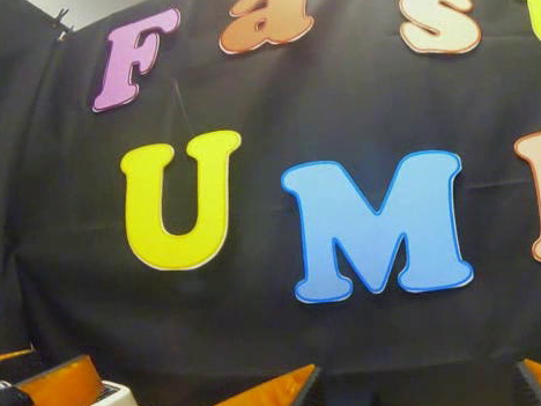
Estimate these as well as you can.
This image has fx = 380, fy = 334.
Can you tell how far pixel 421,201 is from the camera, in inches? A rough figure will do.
25 inches.
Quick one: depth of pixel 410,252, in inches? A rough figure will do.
25 inches.
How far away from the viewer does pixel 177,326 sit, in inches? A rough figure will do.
30 inches.
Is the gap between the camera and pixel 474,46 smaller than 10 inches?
No.
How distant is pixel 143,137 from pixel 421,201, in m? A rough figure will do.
0.66 meters.
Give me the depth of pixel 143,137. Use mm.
862 millimeters.
